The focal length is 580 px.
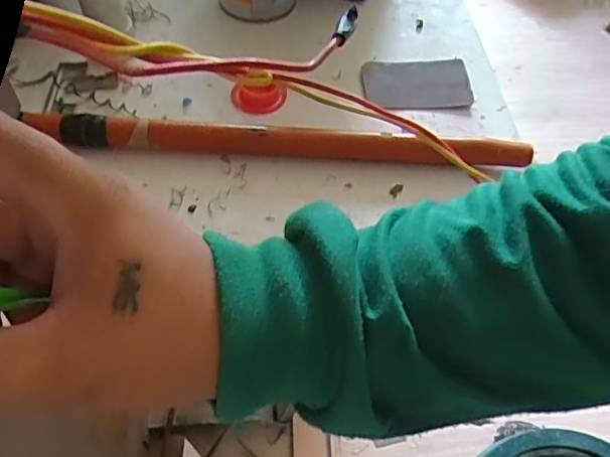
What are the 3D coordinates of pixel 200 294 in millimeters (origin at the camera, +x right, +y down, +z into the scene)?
(-34, 22, 190)

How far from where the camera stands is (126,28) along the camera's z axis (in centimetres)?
46.1

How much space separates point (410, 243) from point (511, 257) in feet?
0.127

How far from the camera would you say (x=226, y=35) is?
0.540 meters

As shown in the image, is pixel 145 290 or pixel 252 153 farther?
pixel 252 153

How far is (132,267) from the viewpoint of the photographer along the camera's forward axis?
181 mm

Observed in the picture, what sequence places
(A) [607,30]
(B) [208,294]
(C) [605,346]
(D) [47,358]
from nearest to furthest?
1. (D) [47,358]
2. (B) [208,294]
3. (C) [605,346]
4. (A) [607,30]

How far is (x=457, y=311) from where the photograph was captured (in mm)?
219

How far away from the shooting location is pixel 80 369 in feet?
0.569

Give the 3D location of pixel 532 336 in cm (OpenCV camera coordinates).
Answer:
(8.8, 4.2, 22.2)

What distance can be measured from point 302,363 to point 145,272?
0.065 m

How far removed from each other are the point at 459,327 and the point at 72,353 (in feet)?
0.451

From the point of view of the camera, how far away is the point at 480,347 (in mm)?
223

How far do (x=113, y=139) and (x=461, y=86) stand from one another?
271 mm

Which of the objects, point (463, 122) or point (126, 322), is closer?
point (126, 322)

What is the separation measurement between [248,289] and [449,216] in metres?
0.091

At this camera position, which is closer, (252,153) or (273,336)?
(273,336)

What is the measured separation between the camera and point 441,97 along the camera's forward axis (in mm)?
467

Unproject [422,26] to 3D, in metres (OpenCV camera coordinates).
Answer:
(0.107, -0.184, 0.525)

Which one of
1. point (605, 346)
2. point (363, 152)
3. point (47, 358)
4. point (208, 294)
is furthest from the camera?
point (363, 152)

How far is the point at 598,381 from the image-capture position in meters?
0.232

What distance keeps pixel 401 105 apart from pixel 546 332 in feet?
0.949

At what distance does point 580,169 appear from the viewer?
0.241 m
